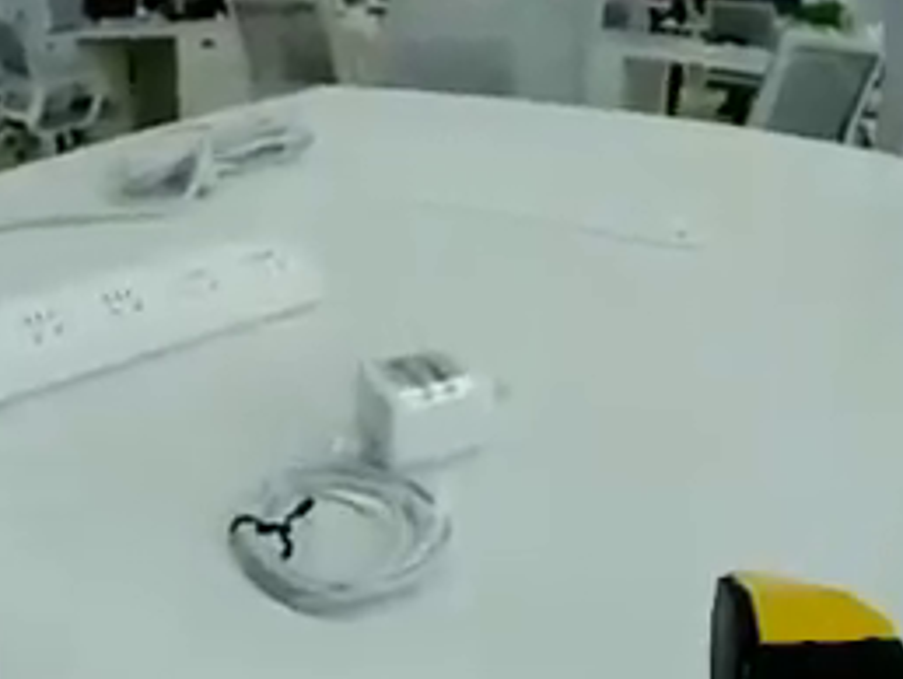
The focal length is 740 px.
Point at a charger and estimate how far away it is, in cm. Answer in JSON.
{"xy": [421, 407], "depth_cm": 28.1}
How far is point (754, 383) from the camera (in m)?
0.342
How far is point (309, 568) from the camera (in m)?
0.233
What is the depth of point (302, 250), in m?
0.534
